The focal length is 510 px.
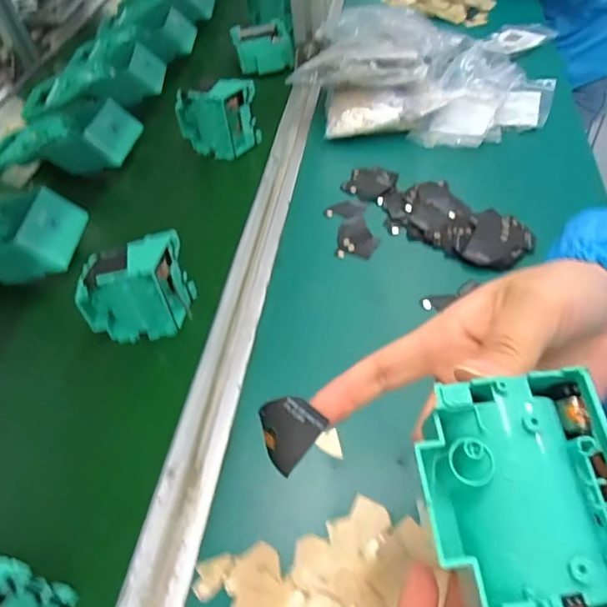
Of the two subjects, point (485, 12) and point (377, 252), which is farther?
point (485, 12)

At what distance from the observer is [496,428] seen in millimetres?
171

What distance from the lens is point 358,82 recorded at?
566mm

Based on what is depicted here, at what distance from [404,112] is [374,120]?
33mm

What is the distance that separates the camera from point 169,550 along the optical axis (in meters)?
0.308

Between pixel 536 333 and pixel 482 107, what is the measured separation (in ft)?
1.437

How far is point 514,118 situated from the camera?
56.5 centimetres

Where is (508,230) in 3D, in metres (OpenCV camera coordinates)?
(0.179, -0.064, 0.450)

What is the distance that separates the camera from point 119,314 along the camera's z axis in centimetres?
40.5

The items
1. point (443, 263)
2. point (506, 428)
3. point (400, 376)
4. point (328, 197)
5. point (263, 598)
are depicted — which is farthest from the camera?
point (328, 197)

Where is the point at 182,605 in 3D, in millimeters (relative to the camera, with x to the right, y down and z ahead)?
(-69, 172, 291)

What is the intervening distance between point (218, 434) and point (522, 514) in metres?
0.237

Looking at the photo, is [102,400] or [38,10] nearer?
[102,400]

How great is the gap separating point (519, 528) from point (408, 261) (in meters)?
0.312

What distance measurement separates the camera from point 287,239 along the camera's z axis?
1.566ft

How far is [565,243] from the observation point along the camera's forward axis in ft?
0.889

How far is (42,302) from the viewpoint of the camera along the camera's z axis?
0.472 m

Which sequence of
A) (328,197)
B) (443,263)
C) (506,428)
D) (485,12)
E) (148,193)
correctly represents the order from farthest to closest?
(485,12) → (148,193) → (328,197) → (443,263) → (506,428)

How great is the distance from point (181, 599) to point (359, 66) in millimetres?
523

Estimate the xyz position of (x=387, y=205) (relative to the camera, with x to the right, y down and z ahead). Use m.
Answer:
(0.081, -0.094, 0.495)

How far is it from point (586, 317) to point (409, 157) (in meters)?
0.388

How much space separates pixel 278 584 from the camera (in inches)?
11.43

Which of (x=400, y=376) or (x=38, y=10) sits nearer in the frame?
(x=400, y=376)
